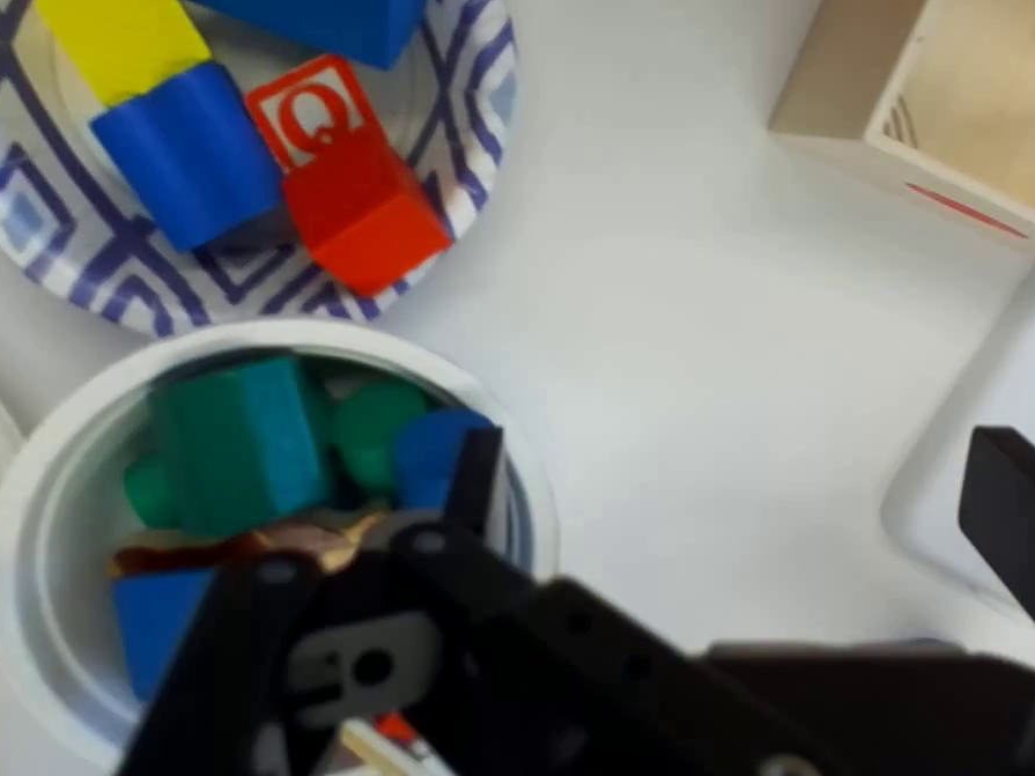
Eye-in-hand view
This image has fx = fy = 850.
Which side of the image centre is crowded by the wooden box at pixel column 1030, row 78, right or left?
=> right
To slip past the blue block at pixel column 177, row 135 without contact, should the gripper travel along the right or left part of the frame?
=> right
